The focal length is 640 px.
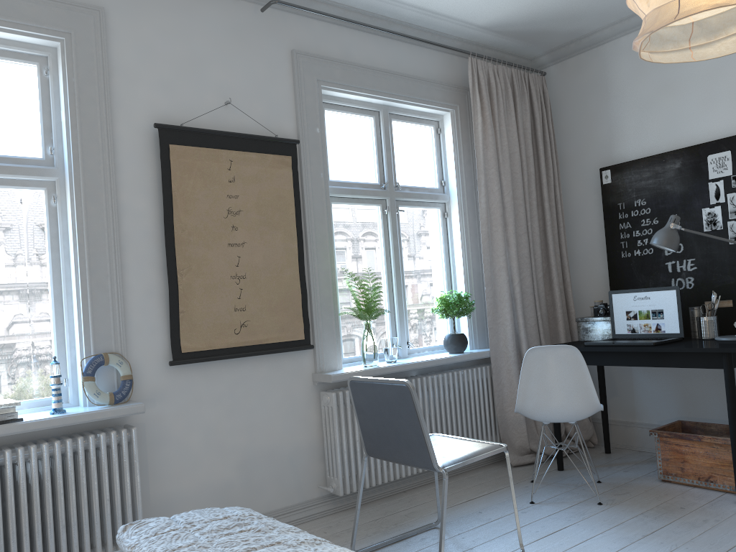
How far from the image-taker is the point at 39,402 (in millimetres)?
2727

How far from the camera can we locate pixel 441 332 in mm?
4242

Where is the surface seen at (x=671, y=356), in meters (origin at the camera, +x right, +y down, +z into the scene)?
(1.59, 0.36, 3.33)

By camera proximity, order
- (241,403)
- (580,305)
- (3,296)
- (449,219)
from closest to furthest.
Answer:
(3,296), (241,403), (449,219), (580,305)

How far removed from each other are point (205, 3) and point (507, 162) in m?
2.07

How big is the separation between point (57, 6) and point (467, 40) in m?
2.55

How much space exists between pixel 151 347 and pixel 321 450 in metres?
1.09

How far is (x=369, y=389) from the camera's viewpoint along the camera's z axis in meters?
2.63

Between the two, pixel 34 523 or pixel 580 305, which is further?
pixel 580 305

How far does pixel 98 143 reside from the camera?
2836 mm

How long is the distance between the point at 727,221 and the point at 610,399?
142 cm

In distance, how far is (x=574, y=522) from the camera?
9.84 feet

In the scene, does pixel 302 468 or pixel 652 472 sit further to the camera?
pixel 652 472

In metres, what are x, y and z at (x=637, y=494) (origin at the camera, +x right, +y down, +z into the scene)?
(1.41, 1.08, 3.35)

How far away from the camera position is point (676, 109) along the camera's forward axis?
13.0 ft

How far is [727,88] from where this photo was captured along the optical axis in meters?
3.73

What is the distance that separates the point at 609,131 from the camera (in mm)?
4338

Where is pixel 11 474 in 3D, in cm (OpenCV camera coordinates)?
(-136, 71, 243)

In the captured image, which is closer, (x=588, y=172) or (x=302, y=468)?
(x=302, y=468)

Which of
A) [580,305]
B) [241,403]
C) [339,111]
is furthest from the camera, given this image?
[580,305]

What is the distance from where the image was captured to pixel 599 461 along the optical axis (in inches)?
159

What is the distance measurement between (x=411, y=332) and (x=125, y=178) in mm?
1976

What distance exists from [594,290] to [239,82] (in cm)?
276
